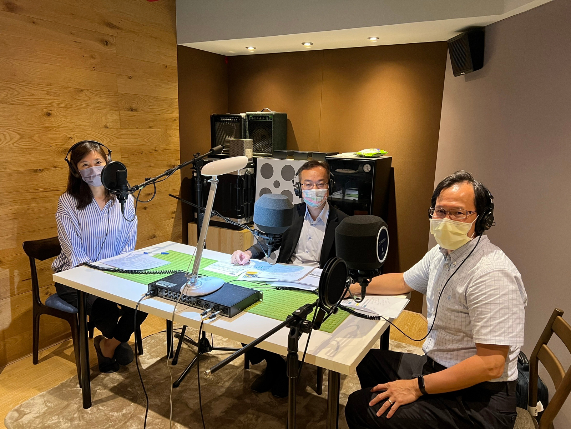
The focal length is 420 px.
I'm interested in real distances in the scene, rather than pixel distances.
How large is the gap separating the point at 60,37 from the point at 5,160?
0.91 m

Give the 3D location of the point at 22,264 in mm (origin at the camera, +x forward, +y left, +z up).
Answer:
(2783, 1751, -335)

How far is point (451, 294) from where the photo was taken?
1.60 metres

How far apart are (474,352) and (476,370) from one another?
14cm

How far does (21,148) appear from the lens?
2.68 m

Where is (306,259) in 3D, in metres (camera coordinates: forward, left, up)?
(2.52, -0.13, -0.27)

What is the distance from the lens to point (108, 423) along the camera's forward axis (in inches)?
85.7

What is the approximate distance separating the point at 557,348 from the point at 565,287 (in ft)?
0.96

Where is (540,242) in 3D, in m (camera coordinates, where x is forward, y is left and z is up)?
(2.18, -1.33, -0.14)

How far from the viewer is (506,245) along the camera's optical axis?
2.51 metres

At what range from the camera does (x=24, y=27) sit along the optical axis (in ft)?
8.57

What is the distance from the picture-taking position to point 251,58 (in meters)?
4.16

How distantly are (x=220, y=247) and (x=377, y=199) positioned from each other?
4.99ft

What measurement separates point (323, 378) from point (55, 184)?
223cm

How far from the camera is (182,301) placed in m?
1.77

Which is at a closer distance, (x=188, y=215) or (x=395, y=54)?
(x=395, y=54)

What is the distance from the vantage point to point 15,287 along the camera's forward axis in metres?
2.77

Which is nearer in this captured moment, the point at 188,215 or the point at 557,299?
the point at 557,299

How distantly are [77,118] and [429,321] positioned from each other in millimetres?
2662

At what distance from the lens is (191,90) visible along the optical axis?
3.93 m

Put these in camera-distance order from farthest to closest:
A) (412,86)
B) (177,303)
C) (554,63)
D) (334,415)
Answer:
1. (412,86)
2. (554,63)
3. (177,303)
4. (334,415)

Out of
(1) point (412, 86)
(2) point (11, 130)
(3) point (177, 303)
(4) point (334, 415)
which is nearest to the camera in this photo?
(4) point (334, 415)

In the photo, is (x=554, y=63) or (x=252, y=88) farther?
(x=252, y=88)
